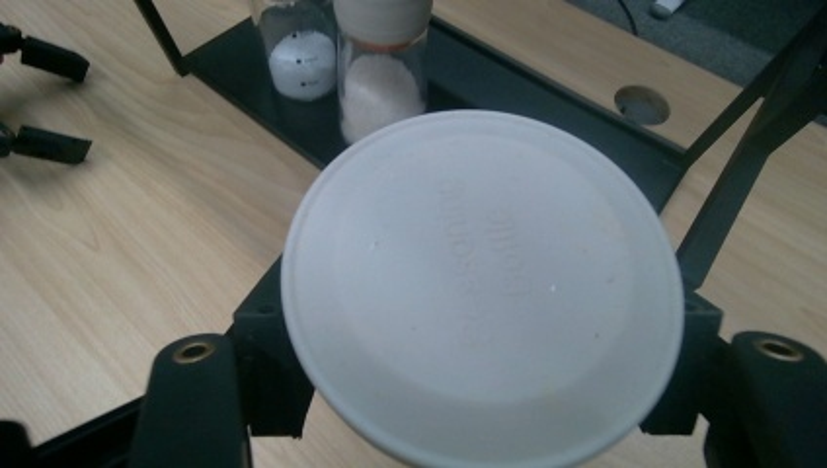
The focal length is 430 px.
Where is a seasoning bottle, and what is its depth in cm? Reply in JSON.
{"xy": [383, 24], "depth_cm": 23.1}
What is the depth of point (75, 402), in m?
0.252
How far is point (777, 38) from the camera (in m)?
1.620
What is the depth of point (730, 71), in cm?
151.2
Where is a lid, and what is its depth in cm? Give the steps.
Location: (484, 293)
Opposite edges: (283, 288), (681, 288)
Span in pixels = 681 - 283 = 398 px
Physical span: about 6.6 cm
Distance = focal length * physical span / span in pixels = 430 * 6.6 / 398 = 7.1 cm
